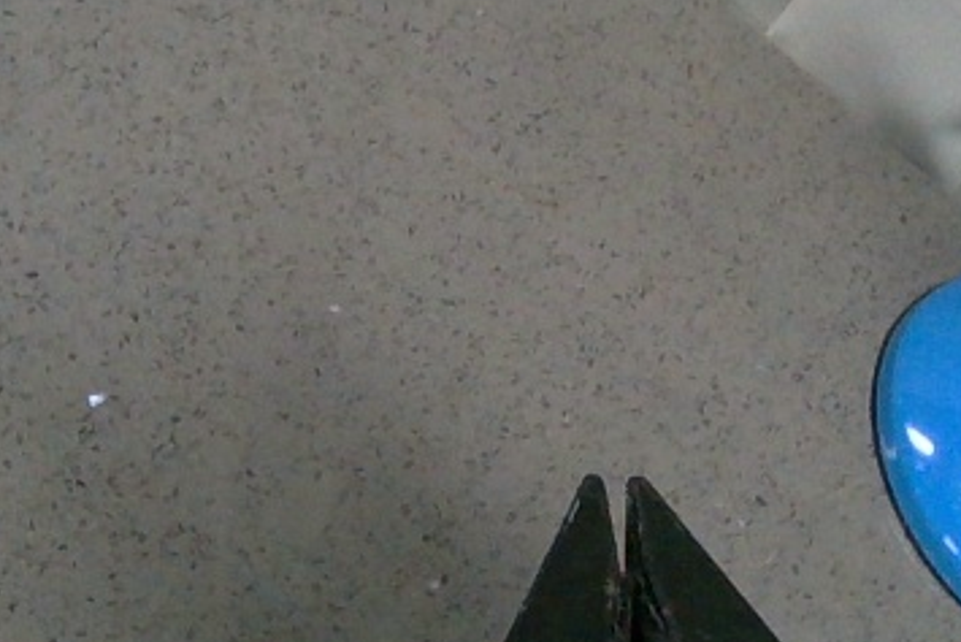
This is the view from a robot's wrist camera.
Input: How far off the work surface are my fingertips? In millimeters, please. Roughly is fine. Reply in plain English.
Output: The drop is 192 millimeters.
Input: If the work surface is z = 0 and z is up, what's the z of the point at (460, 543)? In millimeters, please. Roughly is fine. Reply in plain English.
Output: It's 0 millimeters up.
